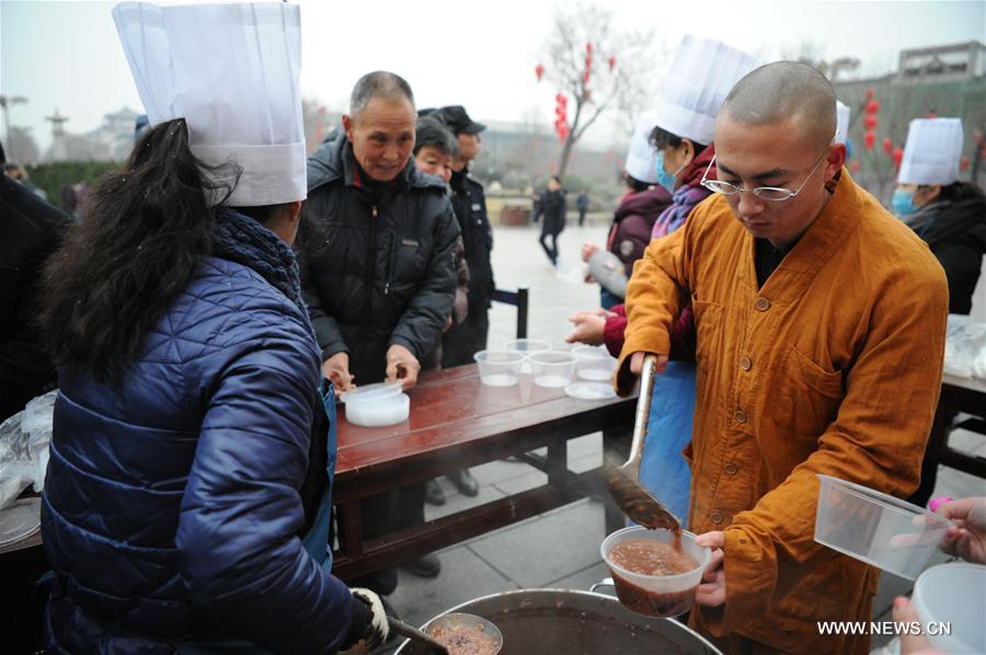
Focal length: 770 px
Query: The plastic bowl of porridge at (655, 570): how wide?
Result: 4.8 in.
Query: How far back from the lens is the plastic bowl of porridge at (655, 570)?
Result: 35.9 in.
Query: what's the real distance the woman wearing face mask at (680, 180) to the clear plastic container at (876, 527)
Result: 32.2 in.
